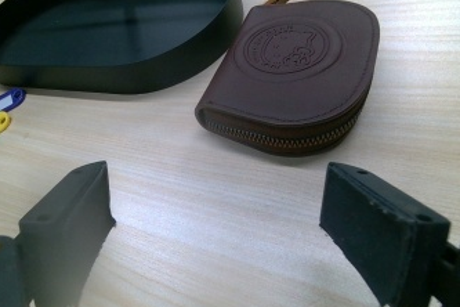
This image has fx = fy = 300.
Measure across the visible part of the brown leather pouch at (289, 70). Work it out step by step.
Physical size ≈ 8.3 cm
Endpoints: (232, 47), (364, 100)
Size in the image = √((364 - 232)² + (100 - 47)²) = 142 px
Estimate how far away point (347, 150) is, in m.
0.158
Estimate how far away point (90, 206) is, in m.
0.080
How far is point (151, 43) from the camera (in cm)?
26.1
